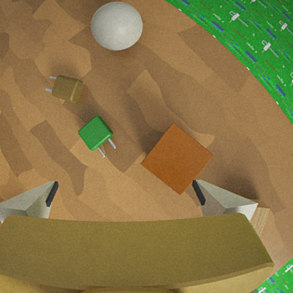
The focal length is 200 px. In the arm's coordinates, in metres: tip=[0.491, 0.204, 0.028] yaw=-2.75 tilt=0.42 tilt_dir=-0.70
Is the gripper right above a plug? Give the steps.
Plug: pixel (96, 134)
Where the gripper would land: (141, 163)
Offset right in the picture ≈ -0.055 m
Offset up in the picture ≈ 0.039 m
Picture right, in the arm's axes = (cos(yaw), sin(yaw)) = (cos(-2.75), sin(-2.75)) = (-0.924, -0.382)
Picture up, in the arm's axes = (-sin(yaw), cos(yaw)) = (0.382, -0.924)
Move = offset right × picture right + offset up × picture up = -0.055 × (-0.924, -0.382) + 0.039 × (0.382, -0.924) = (0.066, -0.015) m
New position = tip + move = (0.491, 0.204) + (0.066, -0.015) = (0.557, 0.189) m
Length of the move = √(0.066² + (-0.015)²) = 0.068 m
Lined up (within 0.02 m)? 0.068 ≥ 0.02, so no
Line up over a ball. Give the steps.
Ball: pixel (117, 25)
Where the gripper would land: (141, 163)
Offset right in the picture ≈ -0.016 m
Offset up in the picture ≈ 0.162 m
Picture right, in the arm's axes = (cos(yaw), sin(yaw)) = (cos(-2.75), sin(-2.75)) = (-0.924, -0.382)
Picture up, in the arm's axes = (-sin(yaw), cos(yaw)) = (0.382, -0.924)
Move = offset right × picture right + offset up × picture up = -0.016 × (-0.924, -0.382) + 0.162 × (0.382, -0.924) = (0.077, -0.144) m
New position = tip + move = (0.491, 0.204) + (0.077, -0.144) = (0.568, 0.060) m
Length of the move = √(0.077² + (-0.144)²) = 0.163 m
Lined up before moving (within 0.02 m)? 0.163 ≥ 0.02, so no
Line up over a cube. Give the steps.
Cube: pixel (177, 159)
Where the gripper would land: (141, 163)
Offset right in the picture ≈ 0.043 m
Offset up in the picture ≈ 0.013 m
Picture right, in the arm's axes = (cos(yaw), sin(yaw)) = (cos(-2.75), sin(-2.75)) = (-0.924, -0.382)
Picture up, in the arm's axes = (-sin(yaw), cos(yaw)) = (0.382, -0.924)
Move = offset right × picture right + offset up × picture up = 0.043 × (-0.924, -0.382) + 0.013 × (0.382, -0.924) = (-0.035, -0.028) m
New position = tip + move = (0.491, 0.204) + (-0.035, -0.028) = (0.456, 0.176) m
Length of the move = √((-0.035)² + (-0.028)²) = 0.045 m
Lined up before moving (within 0.02 m)? 0.045 ≥ 0.02, so no
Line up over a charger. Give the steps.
Charger: pixel (66, 88)
Where the gripper would land: (141, 163)
Offset right in the picture ≈ -0.096 m
Offset up in the picture ≈ 0.102 m
Picture right, in the arm's axes = (cos(yaw), sin(yaw)) = (cos(-2.75), sin(-2.75)) = (-0.924, -0.382)
Picture up, in the arm's axes = (-sin(yaw), cos(yaw)) = (0.382, -0.924)
Move = offset right × picture right + offset up × picture up = -0.096 × (-0.924, -0.382) + 0.102 × (0.382, -0.924) = (0.128, -0.058) m
New position = tip + move = (0.491, 0.204) + (0.128, -0.058) = (0.619, 0.146) m
Length of the move = √(0.128² + (-0.058)²) = 0.141 m
Lined up before moving (within 0.02 m)? 0.141 ≥ 0.02, so no
